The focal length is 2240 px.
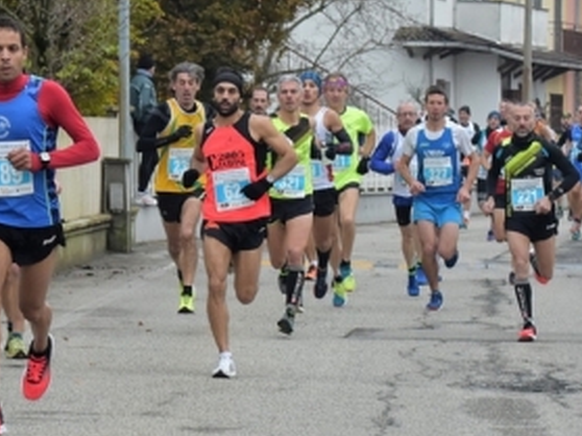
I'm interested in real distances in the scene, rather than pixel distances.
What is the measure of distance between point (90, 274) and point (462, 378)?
30.1 ft

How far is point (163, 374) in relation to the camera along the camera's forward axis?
13.3 meters

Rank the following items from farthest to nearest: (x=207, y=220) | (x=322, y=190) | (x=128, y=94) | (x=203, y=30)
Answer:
(x=203, y=30) → (x=128, y=94) → (x=322, y=190) → (x=207, y=220)

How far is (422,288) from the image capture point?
20.4 meters

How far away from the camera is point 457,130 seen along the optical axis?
61.4 ft

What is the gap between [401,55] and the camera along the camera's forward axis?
52.0 meters

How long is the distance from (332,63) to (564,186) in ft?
101

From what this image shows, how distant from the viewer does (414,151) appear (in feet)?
59.3

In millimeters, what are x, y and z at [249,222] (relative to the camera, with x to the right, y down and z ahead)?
(-253, 25, 13573)

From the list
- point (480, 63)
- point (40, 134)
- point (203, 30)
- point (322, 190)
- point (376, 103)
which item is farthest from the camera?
point (480, 63)

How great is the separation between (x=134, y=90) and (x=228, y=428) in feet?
46.2

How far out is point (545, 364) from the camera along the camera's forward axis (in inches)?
553

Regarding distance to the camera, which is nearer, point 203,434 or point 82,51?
point 203,434

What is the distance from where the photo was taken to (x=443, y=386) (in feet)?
41.8

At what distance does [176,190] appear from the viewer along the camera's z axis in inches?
692

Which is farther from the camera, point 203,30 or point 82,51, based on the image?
point 203,30

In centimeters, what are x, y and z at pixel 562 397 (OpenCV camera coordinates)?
(148, 98, 1228)

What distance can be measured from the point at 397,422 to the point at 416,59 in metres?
41.8

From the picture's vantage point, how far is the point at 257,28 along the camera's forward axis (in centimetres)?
3596

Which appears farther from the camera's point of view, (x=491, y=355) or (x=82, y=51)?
(x=82, y=51)

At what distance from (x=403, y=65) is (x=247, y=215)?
38.8 meters

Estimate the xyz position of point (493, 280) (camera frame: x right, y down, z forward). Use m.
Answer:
(1.95, 0.60, 21.74)

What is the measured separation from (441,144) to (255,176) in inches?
179
